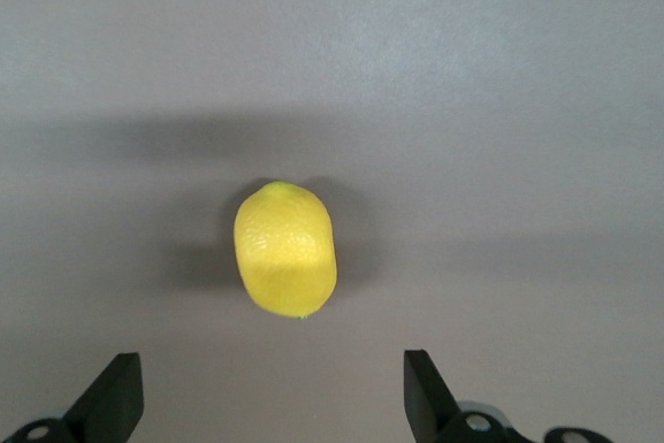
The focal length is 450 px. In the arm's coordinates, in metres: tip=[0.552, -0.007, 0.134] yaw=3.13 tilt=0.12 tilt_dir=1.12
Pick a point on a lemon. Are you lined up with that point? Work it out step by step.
Lemon: at (287, 251)
Where the gripper would land: (289, 273)
Error right in the image: about -0.001 m
Error up in the image: about 0.012 m
Image right, in the arm's axes = (cos(yaw), sin(yaw)) = (cos(3.13), sin(3.13)) = (-1.000, 0.012)
Image up, in the arm's axes = (-sin(yaw), cos(yaw)) = (-0.012, -1.000)
Move = error right * image right + error up * image up = -0.001 * (-1.000, 0.012) + 0.012 * (-0.012, -1.000) = (0.001, -0.012) m
Goal = tip + move = (0.552, -0.007) + (0.001, -0.012) = (0.553, -0.019) m
Distance to move = sqrt(0.001^2 + (-0.012)^2) = 0.012 m
Lined up (within 0.02 m)? 0.012 < 0.02, so yes
